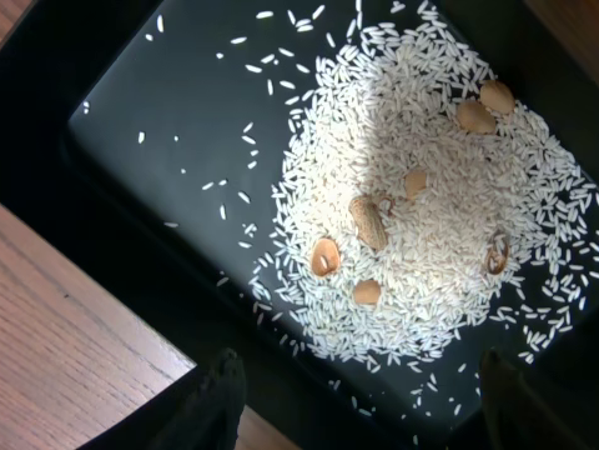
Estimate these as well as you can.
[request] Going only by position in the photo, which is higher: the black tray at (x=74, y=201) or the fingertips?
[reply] the black tray at (x=74, y=201)
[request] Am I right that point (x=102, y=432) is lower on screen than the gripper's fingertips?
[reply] yes
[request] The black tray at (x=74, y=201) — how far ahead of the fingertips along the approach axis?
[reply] about 9.4 cm
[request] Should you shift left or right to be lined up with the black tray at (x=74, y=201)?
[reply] left
